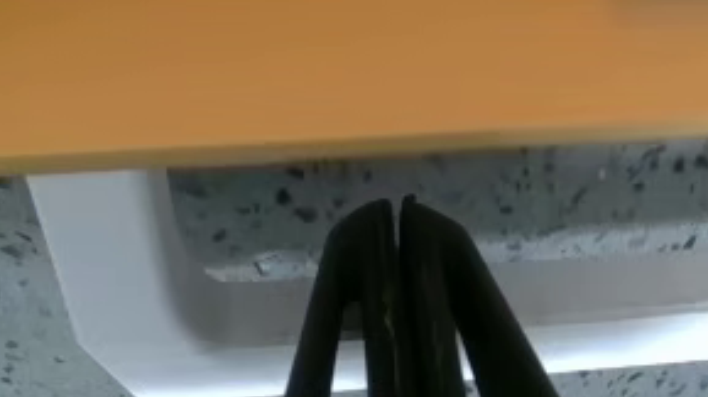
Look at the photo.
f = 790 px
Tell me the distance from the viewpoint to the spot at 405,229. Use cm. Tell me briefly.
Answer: Approximately 11.4 cm.
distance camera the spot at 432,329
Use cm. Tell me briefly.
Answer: Maybe 9.2 cm.
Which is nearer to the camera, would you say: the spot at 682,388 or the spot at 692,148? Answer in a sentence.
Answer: It looks like the spot at 692,148 is nearer.
